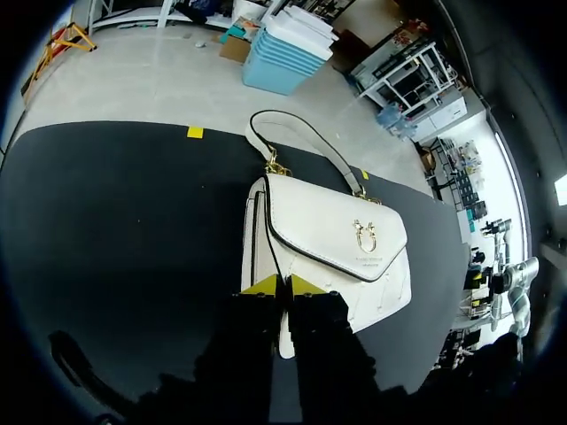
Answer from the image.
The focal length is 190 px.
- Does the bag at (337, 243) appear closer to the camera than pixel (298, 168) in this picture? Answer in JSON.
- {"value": true}
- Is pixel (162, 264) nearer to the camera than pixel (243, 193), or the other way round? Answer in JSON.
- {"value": "pixel (162, 264)"}
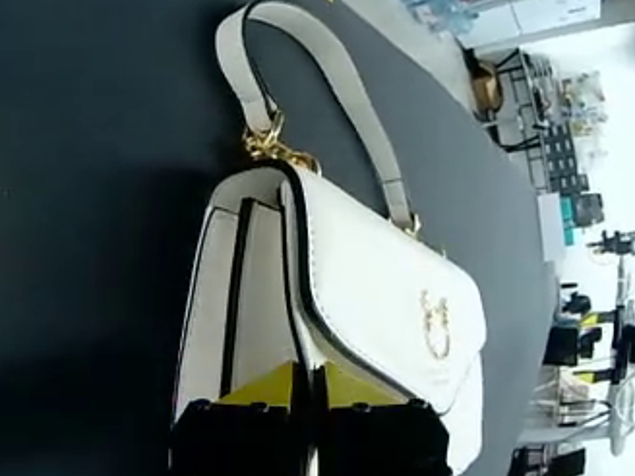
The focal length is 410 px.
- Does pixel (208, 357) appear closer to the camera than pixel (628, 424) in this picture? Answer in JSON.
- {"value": true}
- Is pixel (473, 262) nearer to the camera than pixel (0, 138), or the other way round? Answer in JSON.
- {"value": "pixel (0, 138)"}
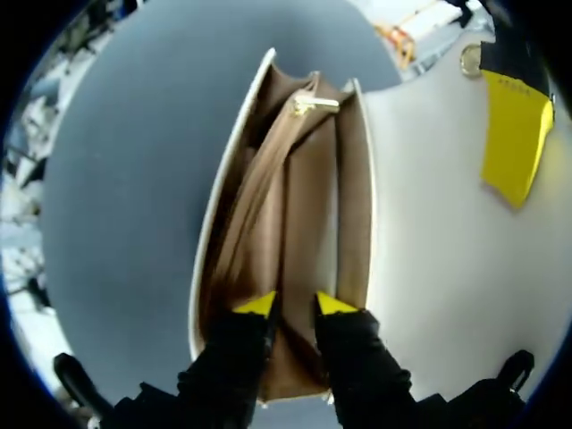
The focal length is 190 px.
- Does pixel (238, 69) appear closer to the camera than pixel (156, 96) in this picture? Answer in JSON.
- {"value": false}
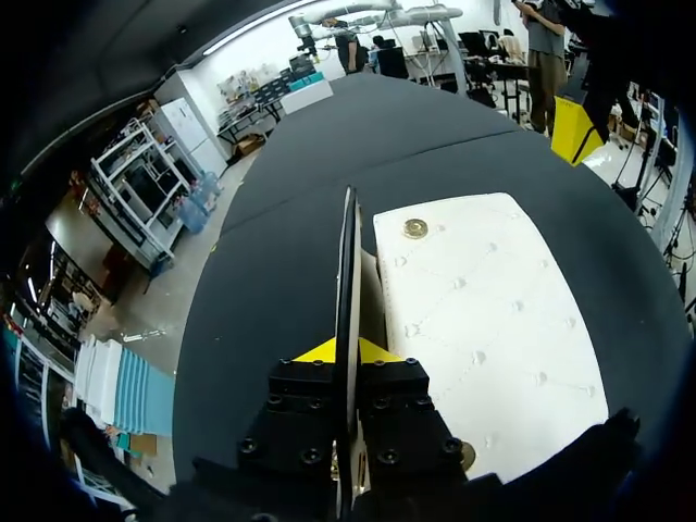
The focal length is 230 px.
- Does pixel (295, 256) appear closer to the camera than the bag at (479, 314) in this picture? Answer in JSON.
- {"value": false}
